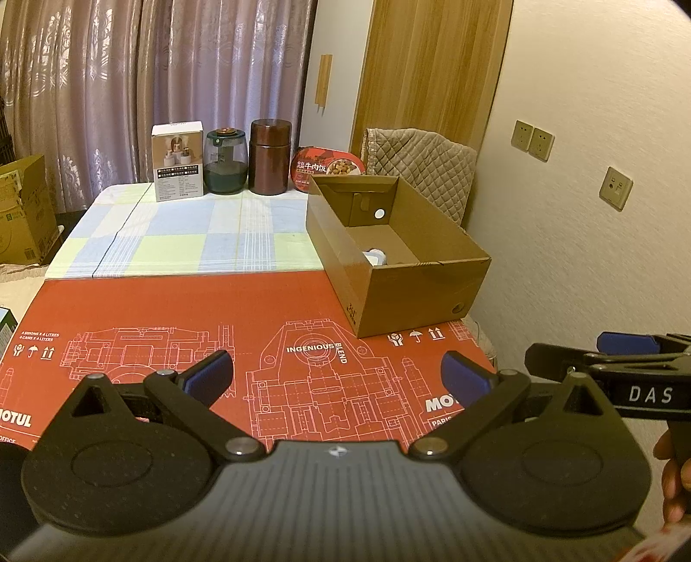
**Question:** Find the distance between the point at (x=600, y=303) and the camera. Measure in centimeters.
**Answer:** ~65.1 centimeters

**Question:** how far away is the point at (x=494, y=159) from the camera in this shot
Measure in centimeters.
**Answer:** ~99.4 centimeters

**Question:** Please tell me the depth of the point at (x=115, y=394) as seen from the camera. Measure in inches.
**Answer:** ~2.7 inches

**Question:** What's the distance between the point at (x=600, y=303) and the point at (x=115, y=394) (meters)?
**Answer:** ~0.955 meters

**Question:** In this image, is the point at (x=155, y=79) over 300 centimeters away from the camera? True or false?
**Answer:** false

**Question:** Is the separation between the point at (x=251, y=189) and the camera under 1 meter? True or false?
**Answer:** true

